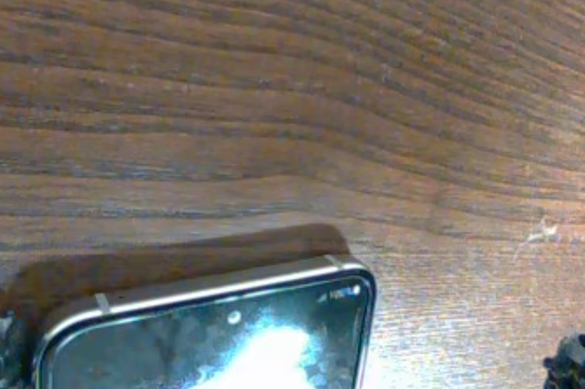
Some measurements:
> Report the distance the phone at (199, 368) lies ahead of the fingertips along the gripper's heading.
Roughly 1.0 cm
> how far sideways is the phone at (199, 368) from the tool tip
Left: 1.9 cm
